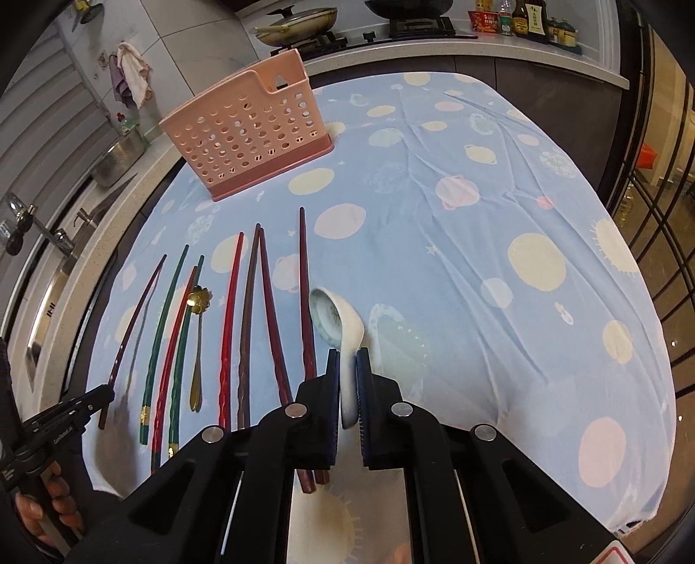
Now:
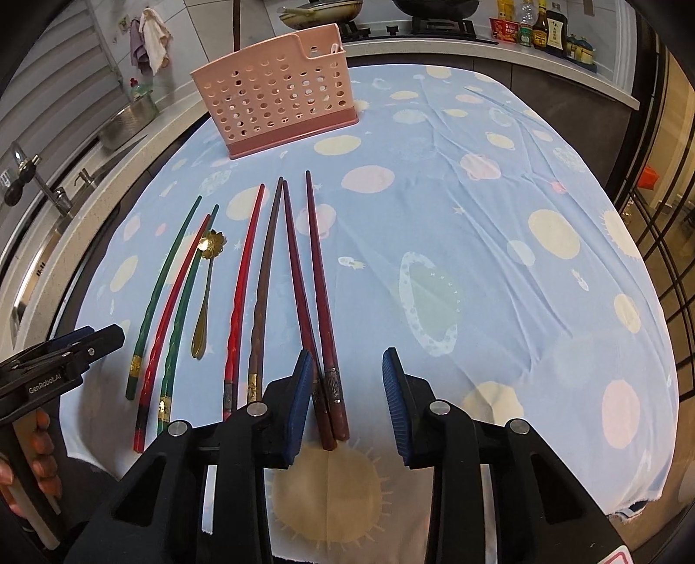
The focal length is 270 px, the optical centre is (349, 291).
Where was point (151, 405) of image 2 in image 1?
[162, 451]
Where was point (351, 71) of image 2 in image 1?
[327, 90]
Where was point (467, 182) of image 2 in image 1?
[442, 214]
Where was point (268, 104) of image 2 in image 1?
[239, 145]
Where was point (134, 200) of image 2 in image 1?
[130, 243]
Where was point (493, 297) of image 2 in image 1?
[462, 348]
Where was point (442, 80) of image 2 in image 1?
[420, 87]
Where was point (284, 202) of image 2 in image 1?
[260, 253]
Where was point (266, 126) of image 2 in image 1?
[241, 167]
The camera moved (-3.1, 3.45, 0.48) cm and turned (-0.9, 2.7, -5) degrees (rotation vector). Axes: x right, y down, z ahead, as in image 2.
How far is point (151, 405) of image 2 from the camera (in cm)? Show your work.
Match in image 1: (162, 451)
Lens distortion: too large to triangulate
Depth by eye ≈ 15.1 cm
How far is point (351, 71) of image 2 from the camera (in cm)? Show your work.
Match in image 1: (327, 90)
Lens distortion: too large to triangulate
Depth by eye ≈ 41.5 cm
